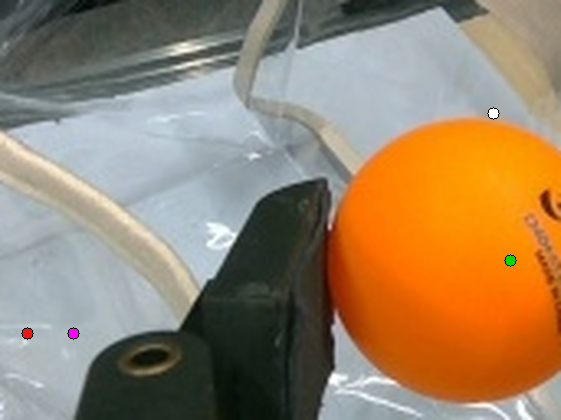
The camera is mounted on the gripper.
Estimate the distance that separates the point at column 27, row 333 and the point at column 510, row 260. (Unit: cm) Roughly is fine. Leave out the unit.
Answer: 29
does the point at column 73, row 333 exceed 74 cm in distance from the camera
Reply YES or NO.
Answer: NO.
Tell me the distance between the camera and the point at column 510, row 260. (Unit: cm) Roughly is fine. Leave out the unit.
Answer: 7
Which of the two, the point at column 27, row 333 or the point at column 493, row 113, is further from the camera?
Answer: point at column 493, row 113
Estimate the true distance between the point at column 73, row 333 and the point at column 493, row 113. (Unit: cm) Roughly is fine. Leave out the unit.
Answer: 25
